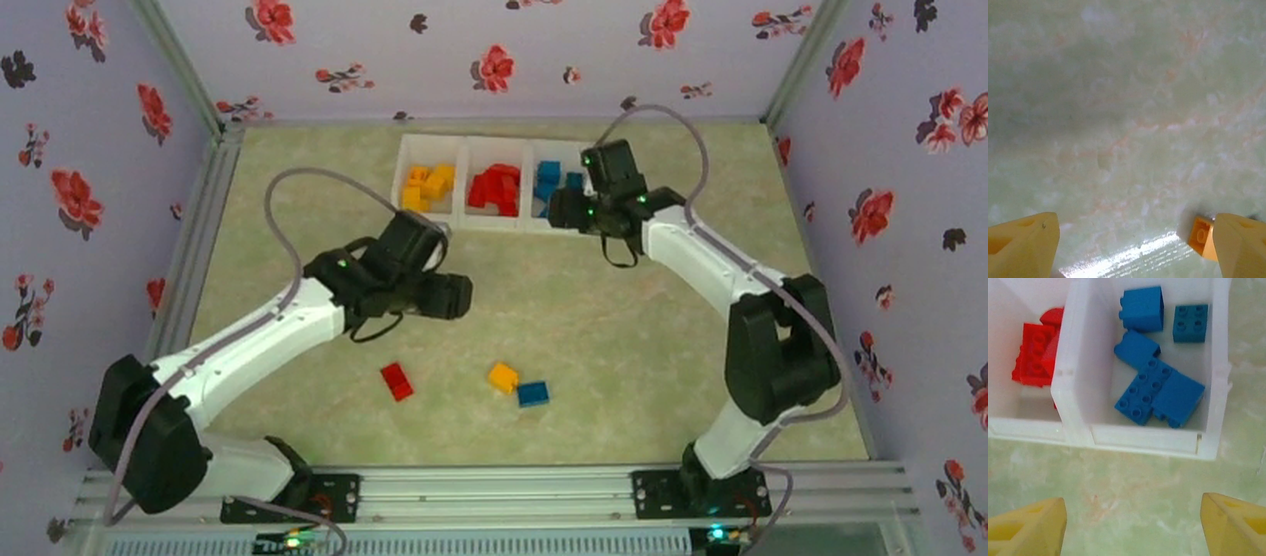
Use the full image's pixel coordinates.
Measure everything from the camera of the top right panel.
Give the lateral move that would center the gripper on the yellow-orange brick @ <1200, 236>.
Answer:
right: 6.6 cm
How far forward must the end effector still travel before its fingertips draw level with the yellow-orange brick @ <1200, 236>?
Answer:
roughly 8.5 cm
